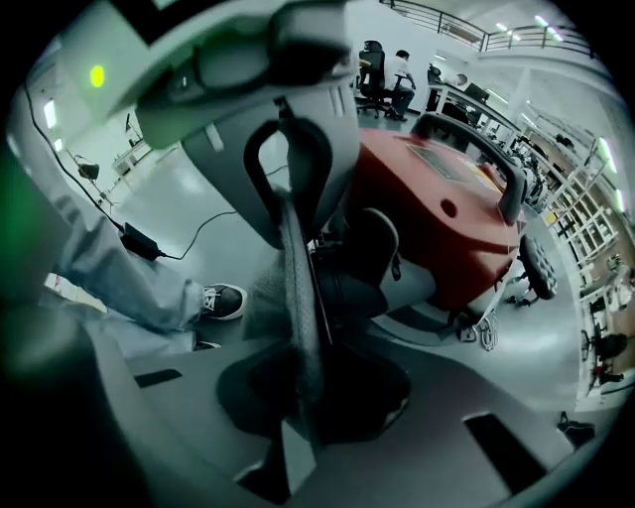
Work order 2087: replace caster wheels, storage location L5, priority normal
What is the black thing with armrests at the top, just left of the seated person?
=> An office chair
What's the distance to the point at (321, 212) from the camera position?
=> 10.1 centimeters
Give me the range from the camera to the spot at (362, 267).
=> 9.5 centimeters
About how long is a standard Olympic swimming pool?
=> An Olympic swimming pool is 50 metres long.
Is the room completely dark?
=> No
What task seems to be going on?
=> Possibly handling a grey strap or cloth
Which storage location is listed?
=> L5
Tell me how far into the scene the point at (413, 317) sits, measured from the camera.
=> 12.0 centimeters
